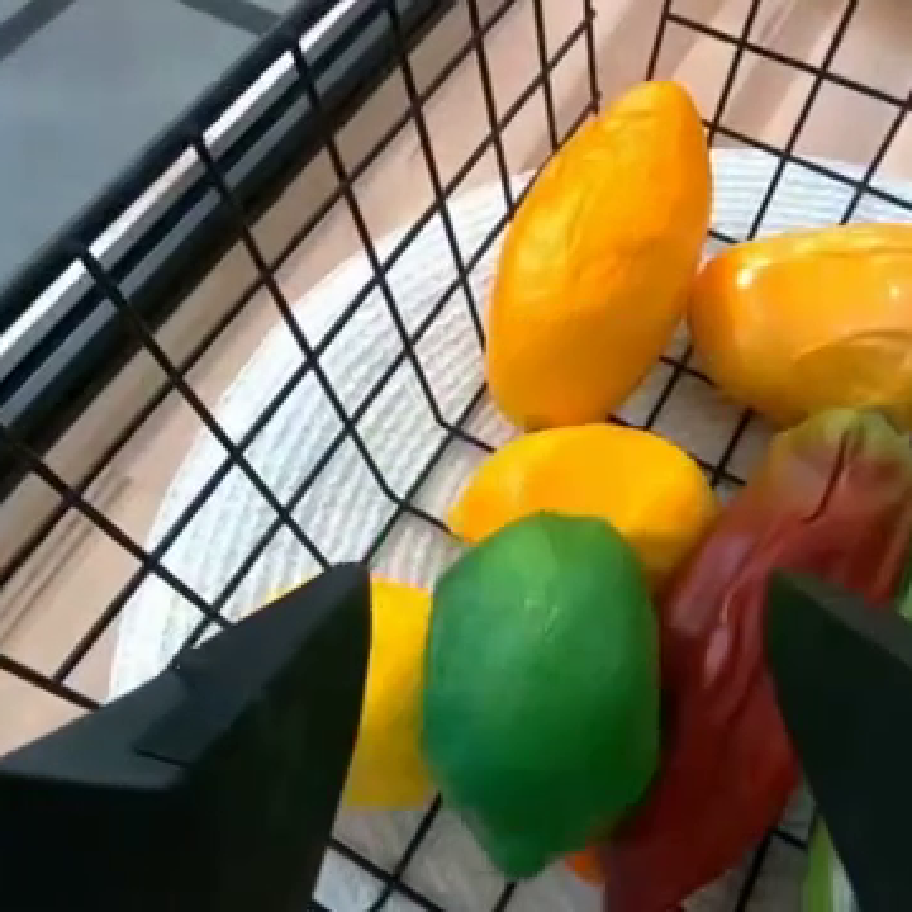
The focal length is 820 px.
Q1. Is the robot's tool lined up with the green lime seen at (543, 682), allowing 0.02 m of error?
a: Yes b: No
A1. b

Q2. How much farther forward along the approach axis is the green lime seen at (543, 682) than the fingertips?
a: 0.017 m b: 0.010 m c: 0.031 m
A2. c

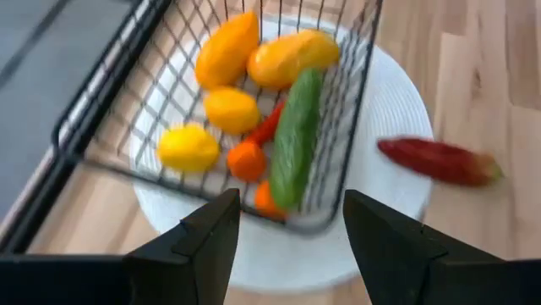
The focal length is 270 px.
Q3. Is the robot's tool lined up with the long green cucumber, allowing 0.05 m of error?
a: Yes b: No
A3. a

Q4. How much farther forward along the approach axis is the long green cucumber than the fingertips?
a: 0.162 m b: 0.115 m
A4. a

